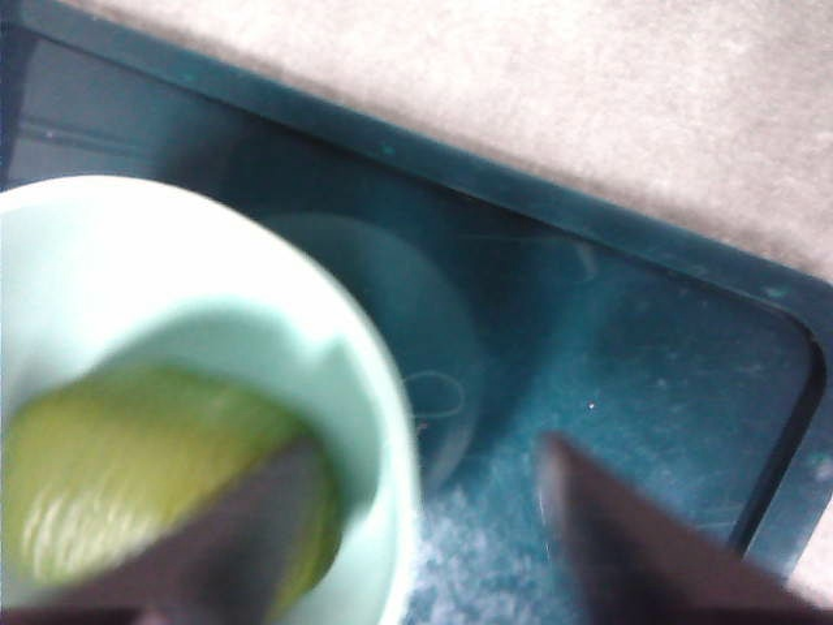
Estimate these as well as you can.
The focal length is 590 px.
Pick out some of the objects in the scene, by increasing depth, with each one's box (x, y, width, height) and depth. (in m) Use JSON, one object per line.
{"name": "green fruit", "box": [3, 366, 338, 245], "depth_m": 0.115}
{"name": "light green bowl", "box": [0, 176, 419, 449], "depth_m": 0.122}
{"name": "dark teal tray", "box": [1, 0, 832, 625], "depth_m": 0.147}

